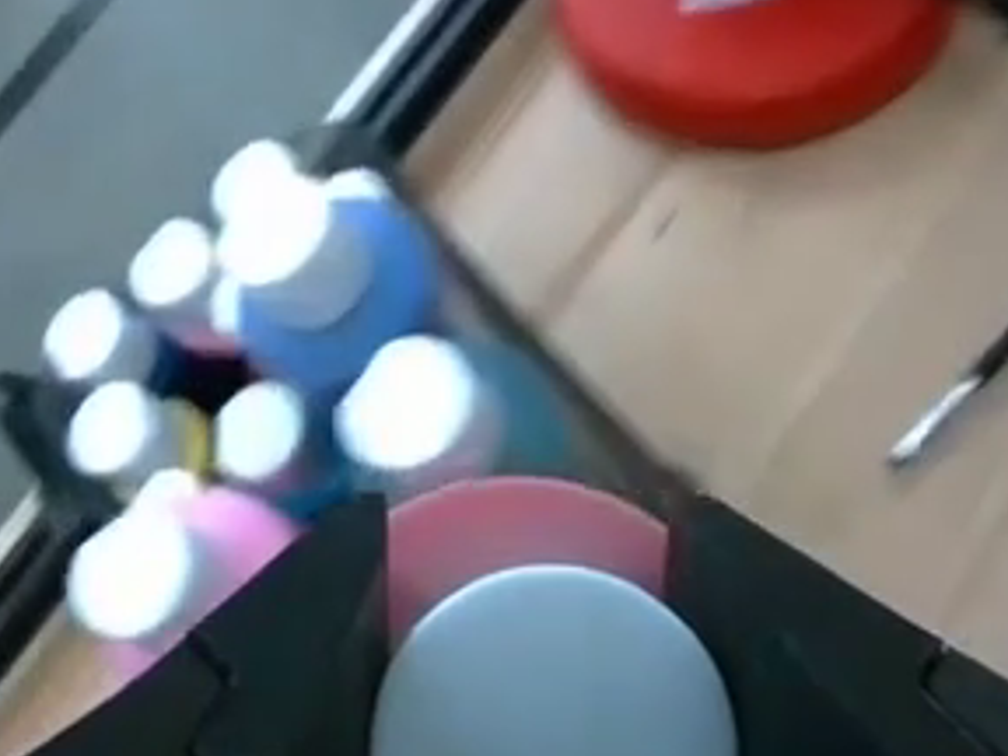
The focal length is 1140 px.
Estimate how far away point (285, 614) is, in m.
0.080
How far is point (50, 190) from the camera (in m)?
1.715
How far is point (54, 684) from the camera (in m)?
0.416
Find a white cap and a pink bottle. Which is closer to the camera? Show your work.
White cap: pixel (103, 344), depth ~ 33.4 cm
Pink bottle: pixel (173, 558), depth ~ 23.4 cm
Compare the depths: 23.4 < 33.4
Closer: pink bottle
